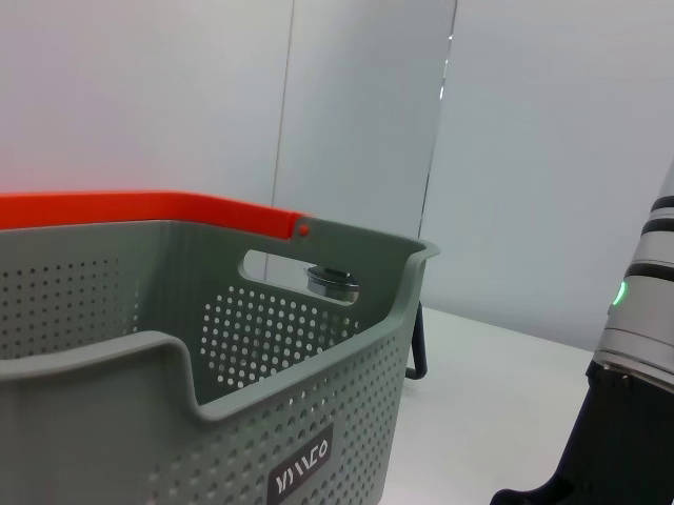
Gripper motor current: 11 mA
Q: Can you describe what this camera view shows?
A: A grey-green plastic basket with small round holes and a red strip along part of its rim fills the left side of the view. On the right is part of a white and black device with a small green light. Plain pale panels stand behind them.
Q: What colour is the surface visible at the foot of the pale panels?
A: White
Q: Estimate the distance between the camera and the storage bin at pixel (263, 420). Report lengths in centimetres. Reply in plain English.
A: 27.2 cm, roughly.
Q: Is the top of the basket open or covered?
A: The top of the basket is open.
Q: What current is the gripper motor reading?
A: The gripper motor current reads 11 mA.
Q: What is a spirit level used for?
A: It is used to check whether a surface is perfectly horizontal or vertical.
